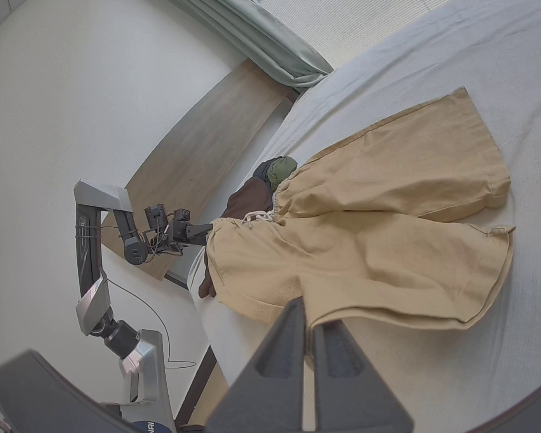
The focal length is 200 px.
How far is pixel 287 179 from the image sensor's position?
506 millimetres

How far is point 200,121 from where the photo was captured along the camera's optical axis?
3.492 ft

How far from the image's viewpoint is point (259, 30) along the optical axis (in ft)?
3.16

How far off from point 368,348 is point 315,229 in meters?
0.18

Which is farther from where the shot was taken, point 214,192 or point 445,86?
point 214,192

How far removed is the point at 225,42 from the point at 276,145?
97.7 centimetres

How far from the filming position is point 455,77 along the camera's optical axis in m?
0.21

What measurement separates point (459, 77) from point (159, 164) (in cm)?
119.6

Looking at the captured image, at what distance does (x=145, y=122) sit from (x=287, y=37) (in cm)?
97.9

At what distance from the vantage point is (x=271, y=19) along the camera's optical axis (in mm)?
907

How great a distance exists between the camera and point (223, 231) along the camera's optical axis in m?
0.39

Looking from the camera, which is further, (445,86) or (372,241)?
(445,86)

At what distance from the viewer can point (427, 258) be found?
0.14 meters

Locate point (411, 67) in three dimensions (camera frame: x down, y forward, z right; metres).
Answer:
(-0.379, 0.347, 0.350)

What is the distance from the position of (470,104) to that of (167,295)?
1.36 m

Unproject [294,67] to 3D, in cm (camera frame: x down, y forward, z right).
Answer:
(-97.2, 110.8, 12.7)

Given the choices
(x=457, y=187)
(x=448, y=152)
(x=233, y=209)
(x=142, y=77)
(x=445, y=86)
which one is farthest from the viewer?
(x=142, y=77)

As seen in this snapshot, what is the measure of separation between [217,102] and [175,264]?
945mm

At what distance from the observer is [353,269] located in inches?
8.07

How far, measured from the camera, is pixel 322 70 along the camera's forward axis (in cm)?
108.8

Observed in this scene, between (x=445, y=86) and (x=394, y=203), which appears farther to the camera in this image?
(x=445, y=86)

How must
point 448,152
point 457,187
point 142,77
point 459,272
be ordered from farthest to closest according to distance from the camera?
point 142,77 > point 448,152 > point 457,187 > point 459,272

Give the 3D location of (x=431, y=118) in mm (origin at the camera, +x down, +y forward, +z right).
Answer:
(-149, 224, 246)
